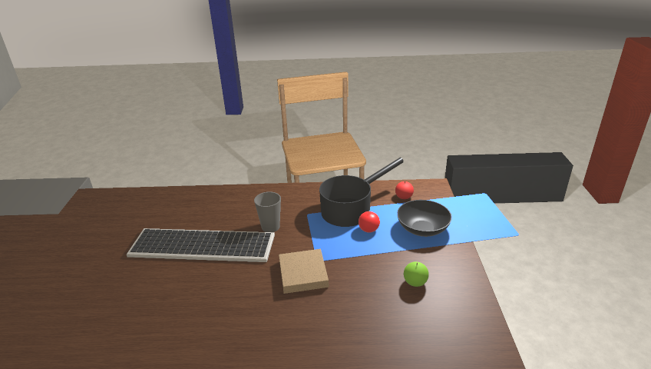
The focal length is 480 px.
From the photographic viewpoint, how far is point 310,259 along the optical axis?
4.568 feet

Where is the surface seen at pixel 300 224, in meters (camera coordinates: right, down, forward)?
(-0.082, 0.131, 1.586)

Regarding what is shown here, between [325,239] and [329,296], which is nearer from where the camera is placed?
[329,296]

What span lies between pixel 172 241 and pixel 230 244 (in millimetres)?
190

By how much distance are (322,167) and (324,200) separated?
1.144m

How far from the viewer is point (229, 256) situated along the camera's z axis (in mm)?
1437

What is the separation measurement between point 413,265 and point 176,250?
71.3cm

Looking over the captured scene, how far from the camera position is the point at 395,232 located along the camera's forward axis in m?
1.530

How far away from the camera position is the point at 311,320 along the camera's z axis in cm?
123.4

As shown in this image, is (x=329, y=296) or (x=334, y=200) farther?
(x=334, y=200)

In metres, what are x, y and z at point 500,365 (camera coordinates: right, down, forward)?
(0.401, 0.416, 1.104)

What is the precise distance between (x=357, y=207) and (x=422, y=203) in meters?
0.229

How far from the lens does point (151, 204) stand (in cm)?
171.0

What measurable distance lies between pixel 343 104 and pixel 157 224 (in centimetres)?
161.0

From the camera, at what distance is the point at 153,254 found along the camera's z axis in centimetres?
145.7

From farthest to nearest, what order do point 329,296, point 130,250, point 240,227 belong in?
point 240,227 > point 130,250 > point 329,296

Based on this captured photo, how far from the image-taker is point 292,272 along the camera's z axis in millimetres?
1348

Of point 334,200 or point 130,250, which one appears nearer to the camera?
point 130,250

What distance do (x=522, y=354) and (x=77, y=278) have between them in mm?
1827

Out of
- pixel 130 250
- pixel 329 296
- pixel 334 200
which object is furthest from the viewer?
pixel 334 200

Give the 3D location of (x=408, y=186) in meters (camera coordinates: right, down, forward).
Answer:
(0.285, 0.007, 1.657)

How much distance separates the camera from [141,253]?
1.462 meters

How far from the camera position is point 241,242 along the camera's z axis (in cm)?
148.6
